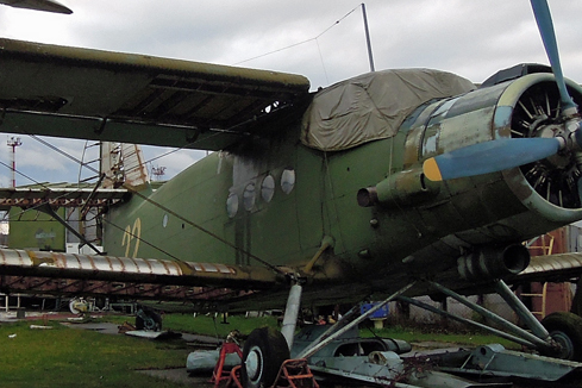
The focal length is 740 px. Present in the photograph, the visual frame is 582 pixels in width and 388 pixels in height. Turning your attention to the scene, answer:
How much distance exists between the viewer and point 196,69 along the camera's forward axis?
10313 millimetres

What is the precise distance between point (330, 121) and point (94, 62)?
3439 mm

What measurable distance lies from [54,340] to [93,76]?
10.8 m

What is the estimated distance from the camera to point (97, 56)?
9.60m

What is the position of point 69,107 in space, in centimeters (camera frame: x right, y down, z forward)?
(-330, -128, 1063)

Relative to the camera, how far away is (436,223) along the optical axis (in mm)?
9474

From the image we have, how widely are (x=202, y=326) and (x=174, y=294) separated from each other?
530 inches

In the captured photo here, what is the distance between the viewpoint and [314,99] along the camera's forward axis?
11300mm

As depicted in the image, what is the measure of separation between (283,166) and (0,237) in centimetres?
2907

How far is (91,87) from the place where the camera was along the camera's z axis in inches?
399

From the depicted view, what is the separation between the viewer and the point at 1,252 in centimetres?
906

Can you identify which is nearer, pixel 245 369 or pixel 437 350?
pixel 245 369

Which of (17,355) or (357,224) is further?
(17,355)

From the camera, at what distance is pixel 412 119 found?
9772 millimetres

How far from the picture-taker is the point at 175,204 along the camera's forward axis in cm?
1496

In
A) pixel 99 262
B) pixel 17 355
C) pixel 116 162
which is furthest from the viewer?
pixel 116 162

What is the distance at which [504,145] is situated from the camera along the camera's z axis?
26.6ft

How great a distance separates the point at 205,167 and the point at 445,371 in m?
5.67

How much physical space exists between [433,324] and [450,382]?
11846 mm

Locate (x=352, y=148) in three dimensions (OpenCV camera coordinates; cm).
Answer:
(78, -63, 1046)

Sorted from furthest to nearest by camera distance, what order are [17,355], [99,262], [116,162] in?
[116,162] → [17,355] → [99,262]

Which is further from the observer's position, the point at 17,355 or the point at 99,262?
the point at 17,355

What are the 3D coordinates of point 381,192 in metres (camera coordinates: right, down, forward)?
(1.08, -0.03, 9.76)
